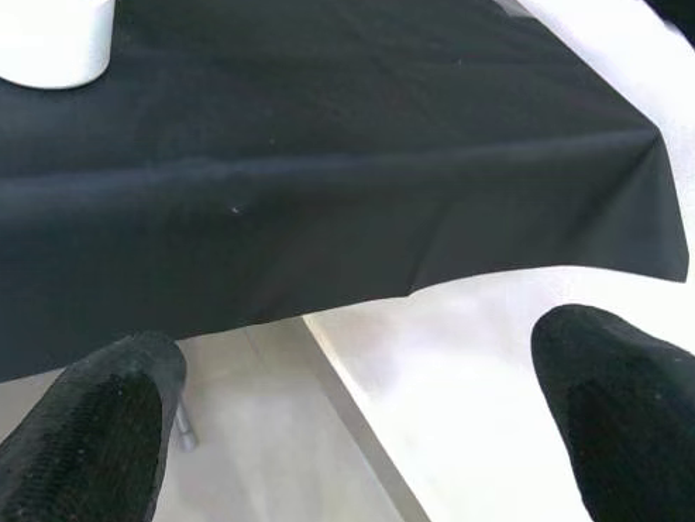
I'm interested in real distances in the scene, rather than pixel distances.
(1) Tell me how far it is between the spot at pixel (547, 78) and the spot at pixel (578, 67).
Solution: 5.3 centimeters.
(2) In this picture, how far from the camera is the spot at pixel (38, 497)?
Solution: 5.8 centimeters.
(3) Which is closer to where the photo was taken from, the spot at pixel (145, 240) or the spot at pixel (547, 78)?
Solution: The spot at pixel (145, 240).
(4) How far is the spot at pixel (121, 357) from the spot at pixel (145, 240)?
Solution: 18.2 centimeters.
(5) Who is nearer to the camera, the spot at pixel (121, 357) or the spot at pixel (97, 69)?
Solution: The spot at pixel (121, 357).
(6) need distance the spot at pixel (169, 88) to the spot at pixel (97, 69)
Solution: 3.6 centimeters.
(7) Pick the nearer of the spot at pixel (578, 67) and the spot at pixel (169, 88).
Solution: The spot at pixel (169, 88).
